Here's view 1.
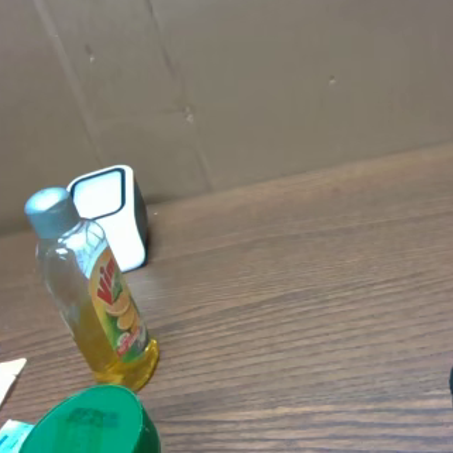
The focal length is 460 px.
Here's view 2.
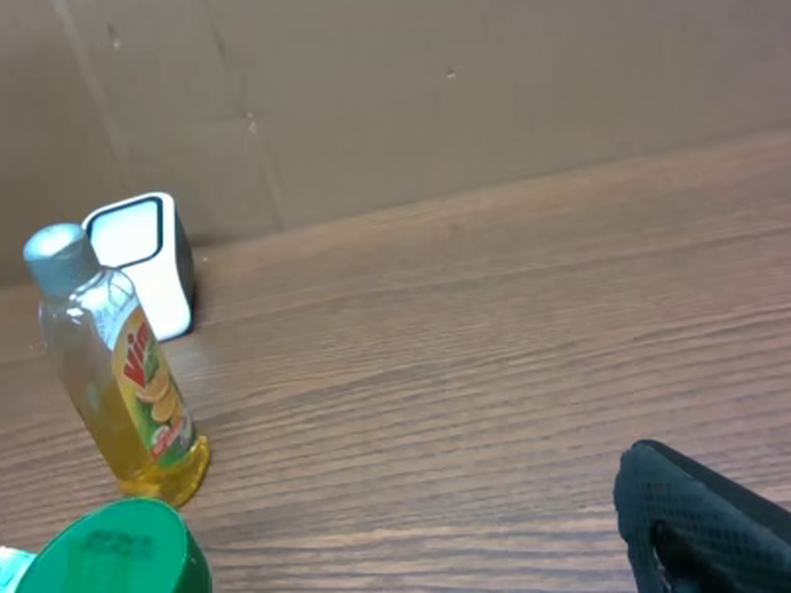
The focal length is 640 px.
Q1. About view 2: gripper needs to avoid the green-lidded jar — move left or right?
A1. right

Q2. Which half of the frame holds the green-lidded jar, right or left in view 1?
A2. left

